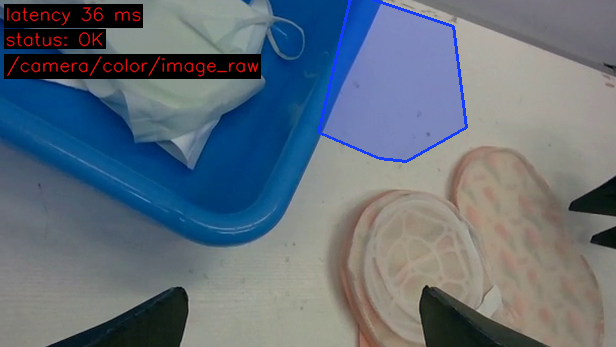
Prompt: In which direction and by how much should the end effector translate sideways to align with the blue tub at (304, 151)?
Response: left 0.8 cm

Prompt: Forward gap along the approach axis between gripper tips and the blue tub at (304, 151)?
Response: 12.2 cm

